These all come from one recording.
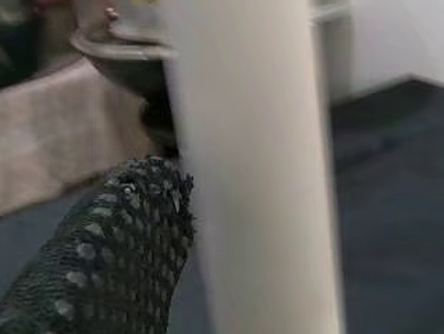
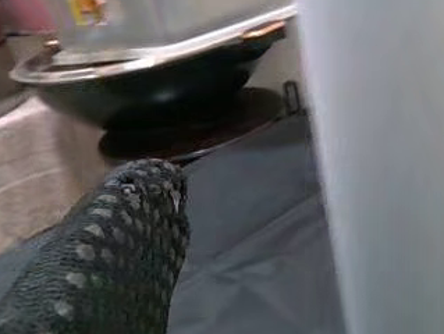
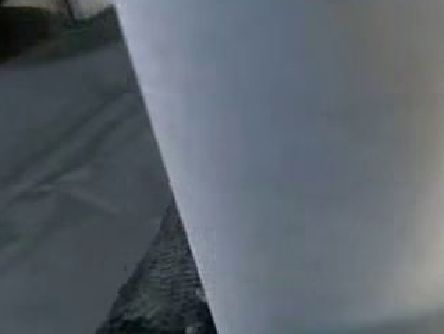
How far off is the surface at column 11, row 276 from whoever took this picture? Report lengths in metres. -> 0.243 m
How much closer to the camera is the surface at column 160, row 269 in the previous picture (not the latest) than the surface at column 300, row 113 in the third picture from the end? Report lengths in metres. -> 0.049 m
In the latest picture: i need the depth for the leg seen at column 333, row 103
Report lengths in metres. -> 0.052 m
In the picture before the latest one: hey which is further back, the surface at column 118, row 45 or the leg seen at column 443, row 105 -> the surface at column 118, row 45
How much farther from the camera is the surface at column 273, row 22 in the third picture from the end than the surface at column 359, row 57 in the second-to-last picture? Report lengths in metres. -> 0.061 m
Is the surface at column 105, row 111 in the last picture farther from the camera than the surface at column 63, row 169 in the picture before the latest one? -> no
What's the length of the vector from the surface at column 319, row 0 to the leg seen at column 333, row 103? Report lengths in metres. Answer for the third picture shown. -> 0.010 m
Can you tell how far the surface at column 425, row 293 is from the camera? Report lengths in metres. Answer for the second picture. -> 0.069 m
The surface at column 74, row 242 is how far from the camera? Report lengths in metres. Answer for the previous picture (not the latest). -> 0.073 m
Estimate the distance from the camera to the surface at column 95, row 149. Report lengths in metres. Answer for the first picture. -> 1.137 m
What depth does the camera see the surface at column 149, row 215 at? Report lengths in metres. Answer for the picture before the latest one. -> 0.087 m
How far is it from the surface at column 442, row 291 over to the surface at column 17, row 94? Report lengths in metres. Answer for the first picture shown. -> 0.846 m
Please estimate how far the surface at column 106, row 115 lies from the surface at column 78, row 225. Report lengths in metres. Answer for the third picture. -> 0.090 m
